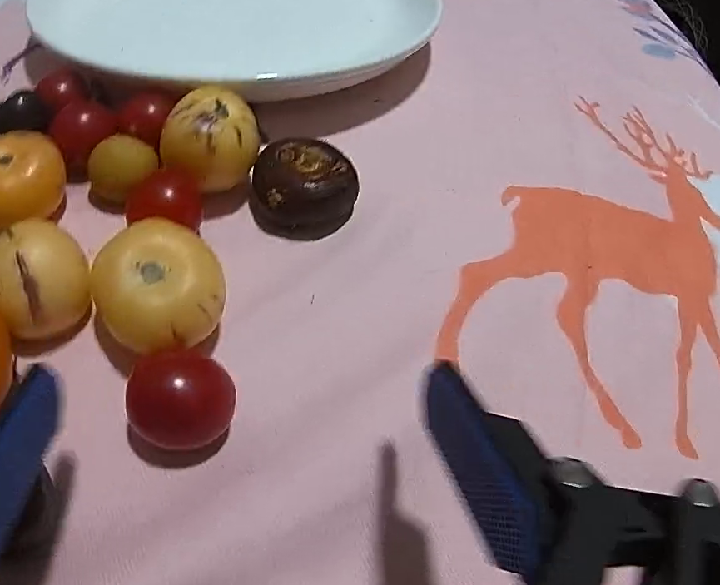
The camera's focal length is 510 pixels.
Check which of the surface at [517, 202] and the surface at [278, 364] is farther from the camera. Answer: The surface at [517, 202]
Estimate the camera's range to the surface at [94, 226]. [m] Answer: 0.180 m
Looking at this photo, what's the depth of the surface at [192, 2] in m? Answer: 0.281 m
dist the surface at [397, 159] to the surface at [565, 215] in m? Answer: 0.086 m
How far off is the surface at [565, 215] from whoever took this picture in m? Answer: 0.231 m
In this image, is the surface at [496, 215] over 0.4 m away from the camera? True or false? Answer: False
